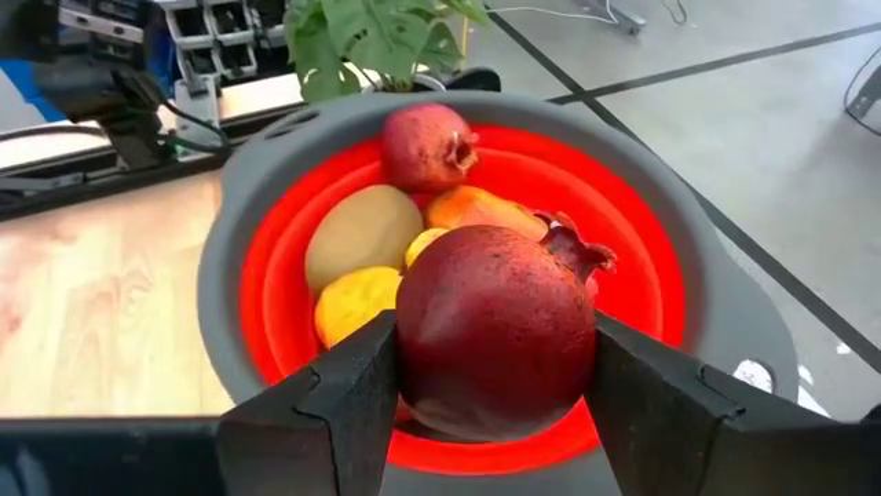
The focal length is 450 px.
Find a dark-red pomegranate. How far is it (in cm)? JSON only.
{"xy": [497, 338], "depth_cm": 8.2}
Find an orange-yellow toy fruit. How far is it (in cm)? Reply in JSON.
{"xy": [359, 295], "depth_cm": 16.8}
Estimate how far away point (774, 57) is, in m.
2.499
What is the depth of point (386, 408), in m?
0.087
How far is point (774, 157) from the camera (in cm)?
193.1
